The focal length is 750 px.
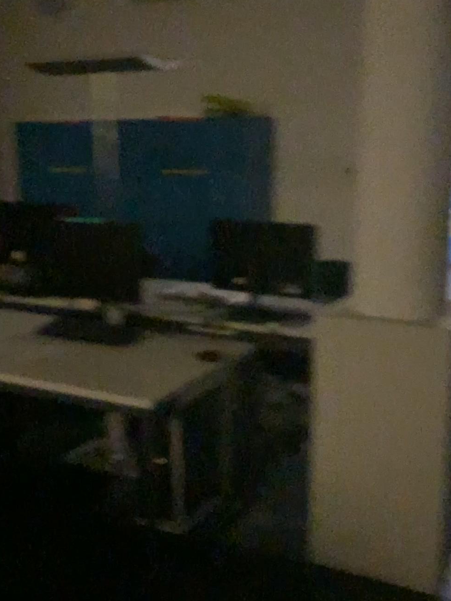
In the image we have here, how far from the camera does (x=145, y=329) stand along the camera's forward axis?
3.36 metres

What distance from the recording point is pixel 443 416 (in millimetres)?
2531

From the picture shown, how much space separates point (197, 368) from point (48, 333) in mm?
788

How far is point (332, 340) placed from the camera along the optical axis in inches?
102

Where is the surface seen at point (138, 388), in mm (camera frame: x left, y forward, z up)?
(304, 2597, -309)

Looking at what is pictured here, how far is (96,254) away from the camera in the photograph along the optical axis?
3209 millimetres

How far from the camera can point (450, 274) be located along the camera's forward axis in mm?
2577

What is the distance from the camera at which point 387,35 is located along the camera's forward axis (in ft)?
8.00

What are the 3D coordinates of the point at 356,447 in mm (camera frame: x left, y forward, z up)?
(-466, 2672, -524)

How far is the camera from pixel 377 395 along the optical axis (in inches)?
102

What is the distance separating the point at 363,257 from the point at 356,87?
1.87 feet

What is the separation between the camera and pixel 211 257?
3.62m

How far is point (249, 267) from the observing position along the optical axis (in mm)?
3531

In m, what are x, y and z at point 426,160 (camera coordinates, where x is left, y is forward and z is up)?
(-0.67, 2.50, 0.47)
